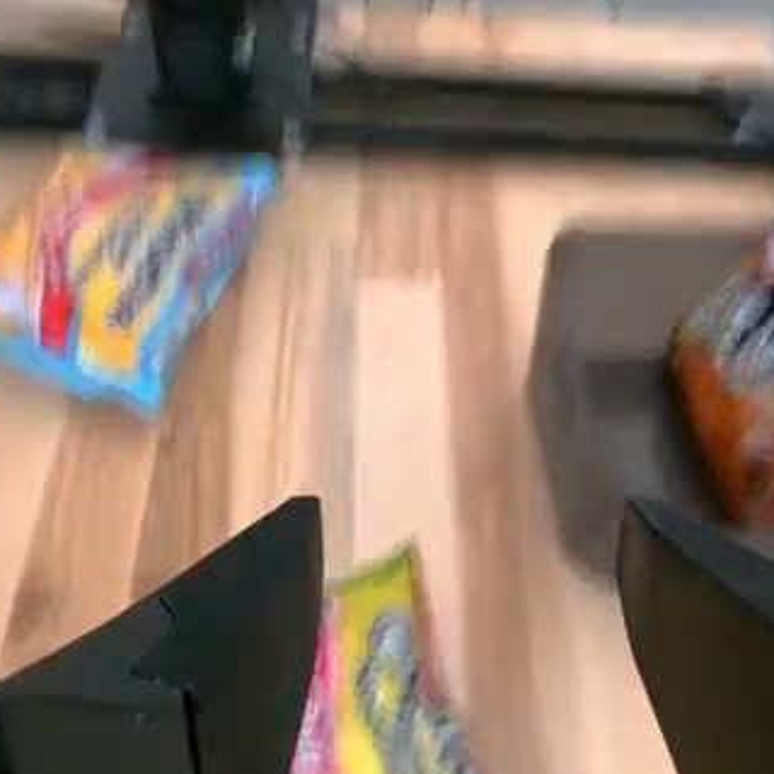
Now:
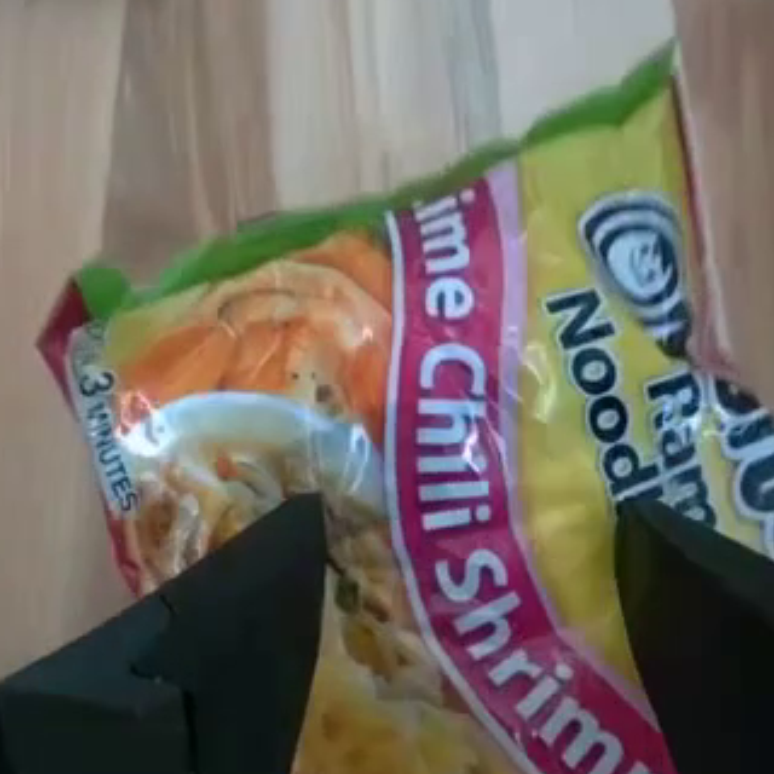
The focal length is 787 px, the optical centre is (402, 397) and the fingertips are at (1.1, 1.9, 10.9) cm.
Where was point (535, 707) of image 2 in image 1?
out of view
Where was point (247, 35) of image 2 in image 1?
[219, 480]
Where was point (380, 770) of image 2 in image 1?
out of view
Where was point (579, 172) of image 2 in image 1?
[369, 599]
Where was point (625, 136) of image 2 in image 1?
[385, 590]
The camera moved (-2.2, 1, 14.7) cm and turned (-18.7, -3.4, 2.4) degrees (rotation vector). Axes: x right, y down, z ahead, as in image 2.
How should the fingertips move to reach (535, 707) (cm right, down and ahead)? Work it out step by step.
Match in image 1: out of view, so can't triangulate
Estimated depth ≈ 9.5 cm
Right of the camera = (x - centre x) * depth / focal length = (535 - 402) * 9.5 / 787 = 1.6 cm
Down from the camera = (y - centre y) * depth / focal length = (707 - 397) * 9.5 / 787 = 3.7 cm
From the fingertips = (right, down, depth) - fingertips = (1.6, 3.7, 9.5) - (1.1, 1.9, 10.9) = (0.5, 1.8, -1.4) cm
Between the fingers? maybe
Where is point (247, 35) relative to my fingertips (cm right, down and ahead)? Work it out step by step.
Match in image 1: (219, 480)
Lens distortion: small
Corrected for the turn = (219, 480) rotated by (18.7, 3.4, -2.4) degrees = (263, 227)
Shift in y = 227 - 35 = 192 px
Pixels from centre = 227 - 397 = -170 px
Depth = (focal length * move down - pixels from centre * move ahead) / shift = (787 * 1 - (-170) * 14.7) / 192 = (787 - (-2499)) / 192 = 3286 / 192 = 17.1 cm
Right of the camera = (x - centre x) * depth / focal length = (247 - 402) * 17.1 / 787 = -3.4 cm
Down from the camera = (y - centre y) * depth / focal length = (35 - 397) * 17.1 / 787 = -7.9 cm
From the fingertips = (right, down, depth) - fingertips = (-3.4, -7.9, 17.1) - (1.1, 1.9, 10.9) = (-4.5, -9.8, 6.2) cm
Between the fingers? no
